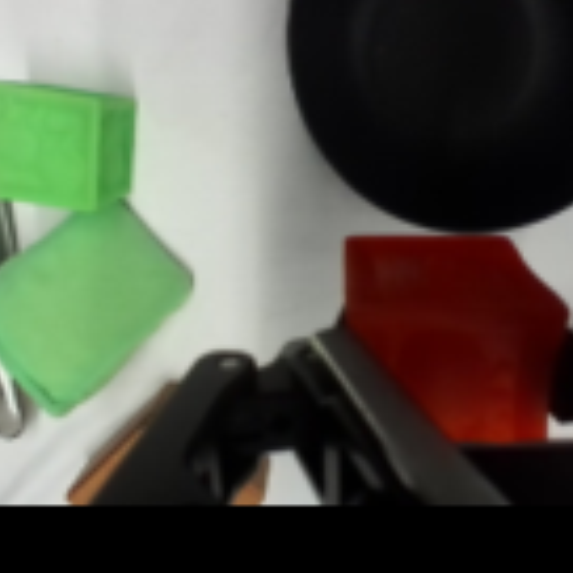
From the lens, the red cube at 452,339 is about 12.1cm away.
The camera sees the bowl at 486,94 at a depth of 27.5cm.
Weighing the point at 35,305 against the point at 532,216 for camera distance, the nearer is the point at 532,216.
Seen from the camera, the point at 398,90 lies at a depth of 27.7cm.
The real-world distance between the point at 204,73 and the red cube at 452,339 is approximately 23.0cm.
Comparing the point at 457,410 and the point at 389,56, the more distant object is the point at 389,56.
